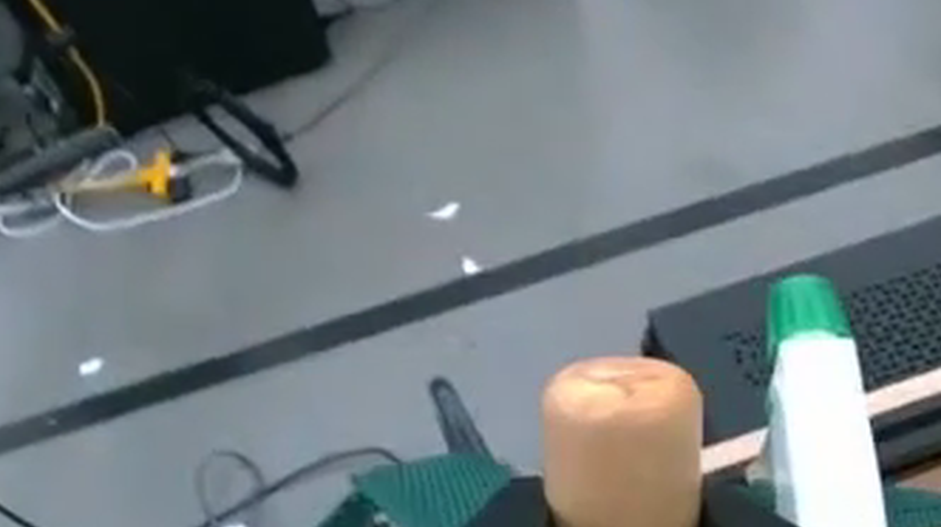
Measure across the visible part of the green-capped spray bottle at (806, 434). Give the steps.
Physical size ≈ 1.8 cm
Edge pixels: (765, 442), (868, 423)
Size in the image = √((868 − 765)² + (442 − 423)²) = 105 px
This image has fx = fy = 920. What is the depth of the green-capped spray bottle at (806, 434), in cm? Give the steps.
Depth = focal length × physical size / size in the image = 920 × 1.8 / 105 = 15.8 cm
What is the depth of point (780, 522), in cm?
9.0
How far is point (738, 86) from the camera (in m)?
1.952
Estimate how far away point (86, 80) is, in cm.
202.7
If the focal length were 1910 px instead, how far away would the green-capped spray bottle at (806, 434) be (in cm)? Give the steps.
Depth = focal length × physical size / size in the image = 1910 × 1.8 / 105 = 32.7 cm
